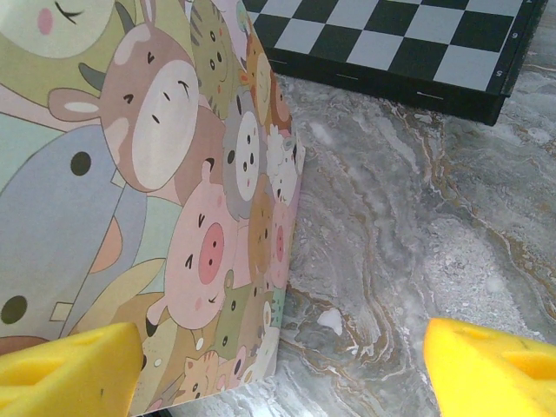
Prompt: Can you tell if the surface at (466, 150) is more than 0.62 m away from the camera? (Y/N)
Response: N.

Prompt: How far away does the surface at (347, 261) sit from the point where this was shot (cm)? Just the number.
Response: 29.1

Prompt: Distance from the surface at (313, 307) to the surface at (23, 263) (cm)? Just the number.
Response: 23.0

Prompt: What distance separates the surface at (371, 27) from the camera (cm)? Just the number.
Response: 32.2

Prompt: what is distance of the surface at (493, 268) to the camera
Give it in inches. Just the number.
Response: 10.2

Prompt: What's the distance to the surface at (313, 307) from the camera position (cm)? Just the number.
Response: 28.5

